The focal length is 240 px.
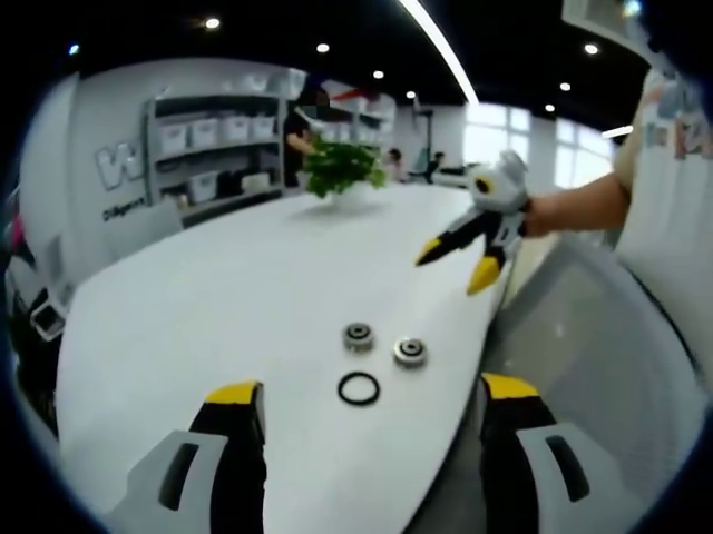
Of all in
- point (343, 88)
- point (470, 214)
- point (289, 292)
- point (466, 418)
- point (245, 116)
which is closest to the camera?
point (466, 418)

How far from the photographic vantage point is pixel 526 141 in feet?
11.261

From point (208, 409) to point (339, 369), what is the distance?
0.207 m

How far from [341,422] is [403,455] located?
0.071 metres

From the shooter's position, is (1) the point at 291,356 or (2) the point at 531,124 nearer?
(1) the point at 291,356

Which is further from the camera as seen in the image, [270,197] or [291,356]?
[270,197]

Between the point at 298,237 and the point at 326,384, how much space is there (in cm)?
52.1

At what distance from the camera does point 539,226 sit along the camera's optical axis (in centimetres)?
27.0

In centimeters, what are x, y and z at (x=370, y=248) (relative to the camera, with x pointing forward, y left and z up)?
(59.4, -1.5, 6.0)

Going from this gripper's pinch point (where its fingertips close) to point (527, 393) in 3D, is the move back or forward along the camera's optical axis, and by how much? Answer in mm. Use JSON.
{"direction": "back", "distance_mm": 39}

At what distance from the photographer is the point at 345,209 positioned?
3.060 feet

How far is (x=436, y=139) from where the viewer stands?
173.85 inches

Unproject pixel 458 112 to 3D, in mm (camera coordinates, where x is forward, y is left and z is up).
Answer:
(3925, -2006, 3417)

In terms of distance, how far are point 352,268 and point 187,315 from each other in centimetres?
34.8

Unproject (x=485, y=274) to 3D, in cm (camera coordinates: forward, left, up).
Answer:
(23.9, -13.4, -0.2)

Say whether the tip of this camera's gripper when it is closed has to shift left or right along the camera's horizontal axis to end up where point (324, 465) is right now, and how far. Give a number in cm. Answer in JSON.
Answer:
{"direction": "left", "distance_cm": 4.0}

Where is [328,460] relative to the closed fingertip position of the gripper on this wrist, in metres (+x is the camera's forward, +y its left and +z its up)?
(0.050, 0.037, -0.114)

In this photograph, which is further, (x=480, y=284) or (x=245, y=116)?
(x=245, y=116)

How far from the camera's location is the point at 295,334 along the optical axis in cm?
32.0

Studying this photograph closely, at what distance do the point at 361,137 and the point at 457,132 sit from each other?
229.5cm

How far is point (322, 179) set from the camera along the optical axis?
86.2cm

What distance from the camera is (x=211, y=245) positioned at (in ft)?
2.170

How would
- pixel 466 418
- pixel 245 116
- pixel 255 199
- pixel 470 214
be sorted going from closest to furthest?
pixel 466 418 → pixel 470 214 → pixel 245 116 → pixel 255 199

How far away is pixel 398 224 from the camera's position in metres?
0.793

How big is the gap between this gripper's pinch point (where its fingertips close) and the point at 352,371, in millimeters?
161

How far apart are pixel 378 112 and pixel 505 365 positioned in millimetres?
4420

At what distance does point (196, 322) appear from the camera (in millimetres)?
327
